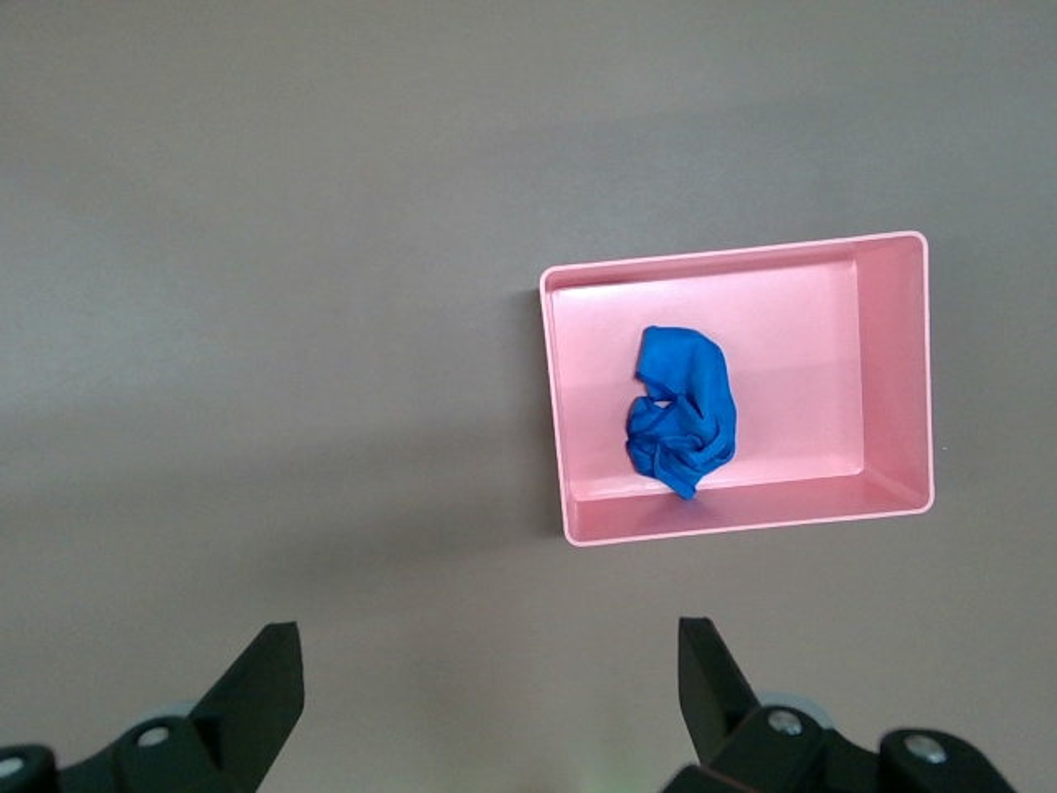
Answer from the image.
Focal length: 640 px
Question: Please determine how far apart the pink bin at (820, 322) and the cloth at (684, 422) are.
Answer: About 16.6cm

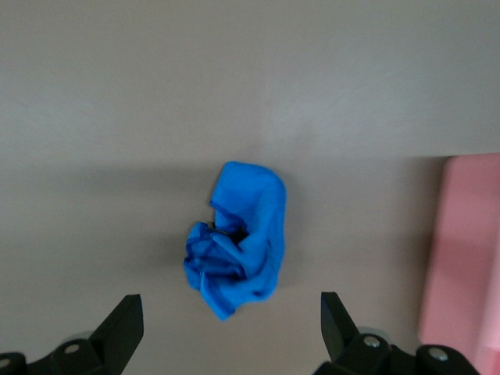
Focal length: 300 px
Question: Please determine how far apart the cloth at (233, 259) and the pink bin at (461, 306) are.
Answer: About 21.6cm

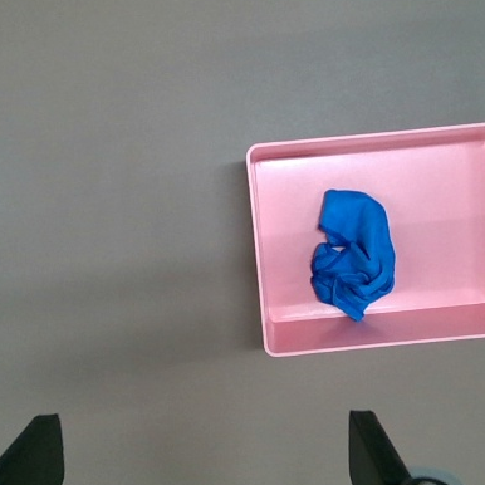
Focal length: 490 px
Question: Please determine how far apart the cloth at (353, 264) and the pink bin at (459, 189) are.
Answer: About 16.8cm

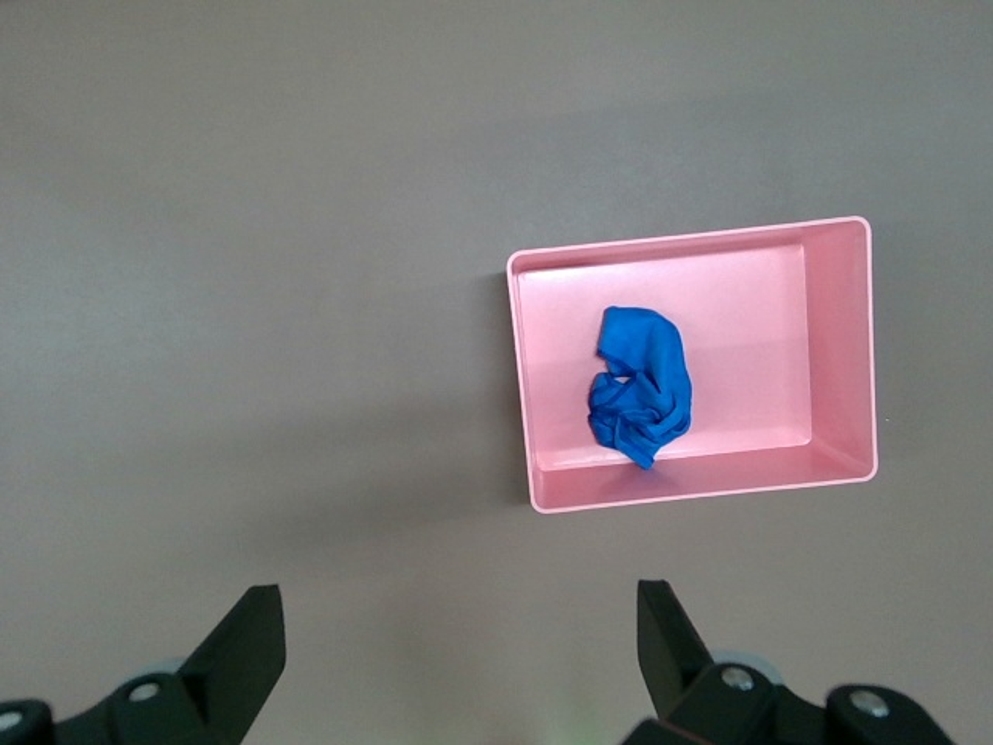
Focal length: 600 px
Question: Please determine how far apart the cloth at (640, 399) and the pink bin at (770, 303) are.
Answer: About 17.0cm

